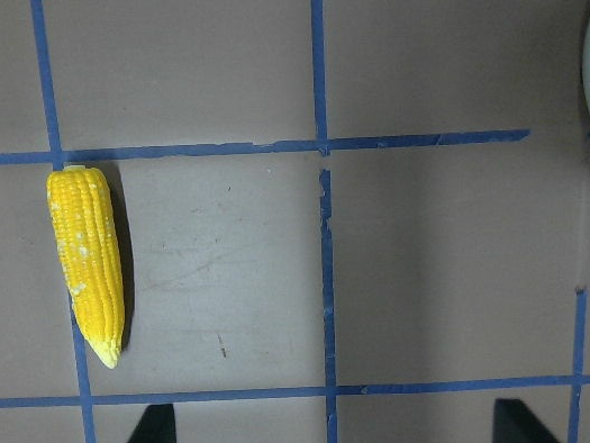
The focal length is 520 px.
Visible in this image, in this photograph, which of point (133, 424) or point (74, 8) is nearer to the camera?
point (74, 8)

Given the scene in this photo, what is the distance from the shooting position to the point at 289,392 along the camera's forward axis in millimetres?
511

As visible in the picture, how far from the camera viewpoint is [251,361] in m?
0.51

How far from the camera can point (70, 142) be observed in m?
0.47

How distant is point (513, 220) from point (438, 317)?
11.3 centimetres

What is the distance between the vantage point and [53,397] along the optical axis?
51.1 cm

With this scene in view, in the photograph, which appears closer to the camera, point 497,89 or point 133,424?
point 497,89

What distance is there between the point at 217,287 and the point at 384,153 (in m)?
0.20

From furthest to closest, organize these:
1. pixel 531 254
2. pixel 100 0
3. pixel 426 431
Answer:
pixel 426 431 → pixel 531 254 → pixel 100 0

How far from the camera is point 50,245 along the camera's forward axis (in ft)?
1.59

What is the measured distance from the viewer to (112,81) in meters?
0.46

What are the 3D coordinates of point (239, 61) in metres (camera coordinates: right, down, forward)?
(-0.048, -0.139, 0.455)

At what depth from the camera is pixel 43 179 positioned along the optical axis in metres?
0.47

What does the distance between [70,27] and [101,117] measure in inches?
3.11

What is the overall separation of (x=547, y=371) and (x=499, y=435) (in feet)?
1.39

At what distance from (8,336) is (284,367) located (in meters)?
0.27

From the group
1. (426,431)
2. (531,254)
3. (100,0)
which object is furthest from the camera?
(426,431)

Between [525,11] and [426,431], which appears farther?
[426,431]

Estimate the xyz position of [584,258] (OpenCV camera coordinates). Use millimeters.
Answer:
(271, 34, 489)

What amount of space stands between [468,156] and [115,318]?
34.6cm

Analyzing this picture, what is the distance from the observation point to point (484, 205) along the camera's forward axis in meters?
0.48

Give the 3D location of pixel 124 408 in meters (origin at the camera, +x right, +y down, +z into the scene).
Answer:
(-0.170, 0.186, 0.514)

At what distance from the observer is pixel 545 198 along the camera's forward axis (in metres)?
0.48
